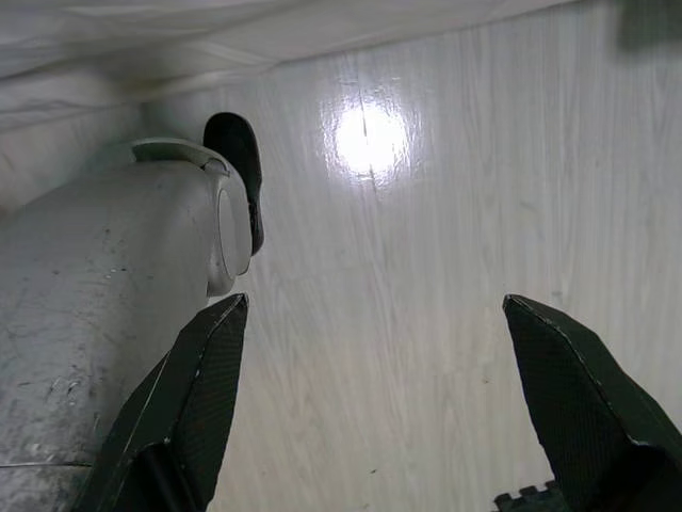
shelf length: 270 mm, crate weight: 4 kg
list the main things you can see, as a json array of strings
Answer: ["two gripper fingers", "scuffed grey robot part", "dark object with a rounded end", "pale wood-grain surface", "whitish sheet-like material", "dark piece with a toothed edge"]
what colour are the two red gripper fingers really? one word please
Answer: black
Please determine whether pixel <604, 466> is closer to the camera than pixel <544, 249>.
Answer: yes
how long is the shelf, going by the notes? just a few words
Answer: 270 mm long
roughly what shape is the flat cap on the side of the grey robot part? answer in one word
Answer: round
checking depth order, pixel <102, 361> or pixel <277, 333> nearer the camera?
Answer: pixel <102, 361>
